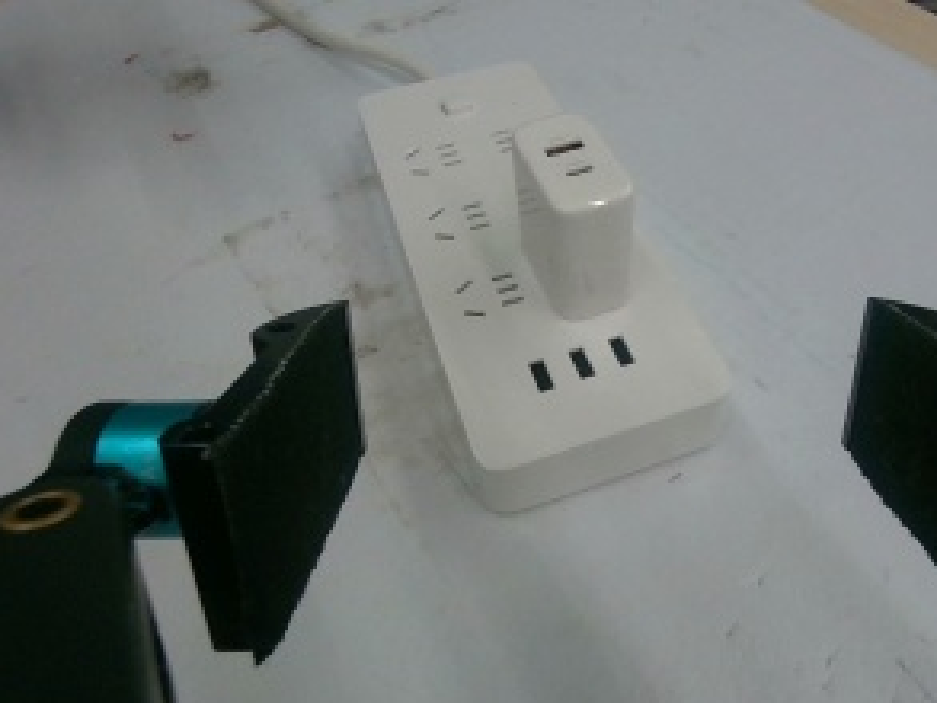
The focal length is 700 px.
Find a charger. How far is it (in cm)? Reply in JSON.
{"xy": [570, 218], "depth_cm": 20.1}
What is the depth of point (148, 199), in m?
0.332
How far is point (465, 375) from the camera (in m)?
0.226
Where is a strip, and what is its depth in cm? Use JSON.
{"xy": [545, 305], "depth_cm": 24.3}
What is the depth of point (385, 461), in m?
0.242
